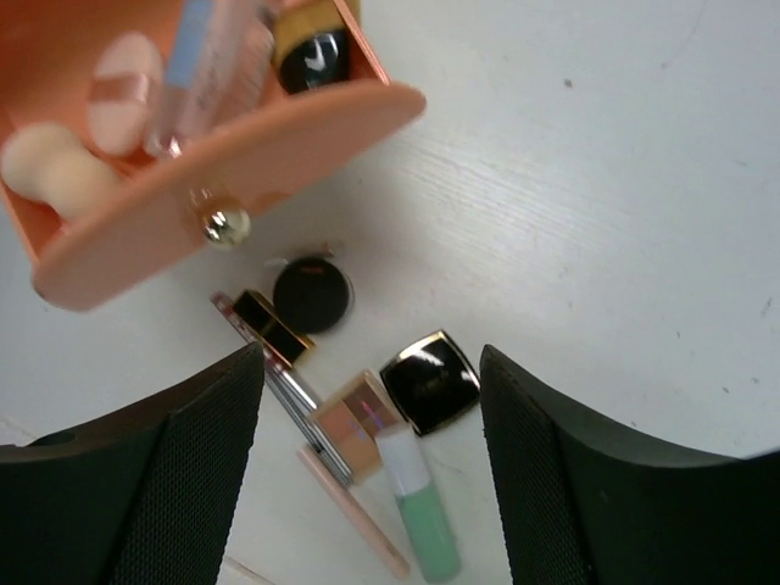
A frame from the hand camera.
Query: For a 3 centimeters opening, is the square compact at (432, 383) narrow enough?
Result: No.
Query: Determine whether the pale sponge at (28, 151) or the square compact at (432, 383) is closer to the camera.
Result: The pale sponge.
